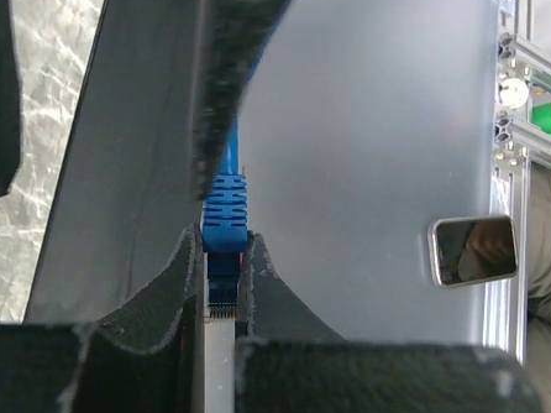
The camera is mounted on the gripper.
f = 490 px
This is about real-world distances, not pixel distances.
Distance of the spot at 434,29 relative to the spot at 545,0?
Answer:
about 590 mm
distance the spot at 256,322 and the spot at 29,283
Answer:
about 318 mm
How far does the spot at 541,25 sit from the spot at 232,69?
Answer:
about 1223 mm
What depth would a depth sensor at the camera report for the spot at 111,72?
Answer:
about 385 mm
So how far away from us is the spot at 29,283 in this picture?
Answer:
about 343 mm
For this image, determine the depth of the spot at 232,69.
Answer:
about 77 mm
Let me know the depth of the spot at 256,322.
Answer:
about 82 mm
